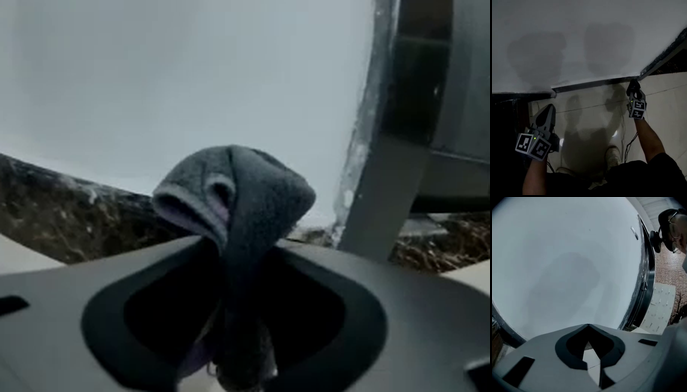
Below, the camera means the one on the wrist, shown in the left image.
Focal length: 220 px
- I want to know how far point <158, 241> is from the camera.
- 202mm.
- Farther one, point <43, 234> or point <283, 41>?
- It's point <43, 234>.
- How far does the camera sit from point <80, 252>?
- Looks like 216mm.
- Point <217, 237> vs point <51, 102>: is the first one nearer the camera? Yes or no?
- Yes.
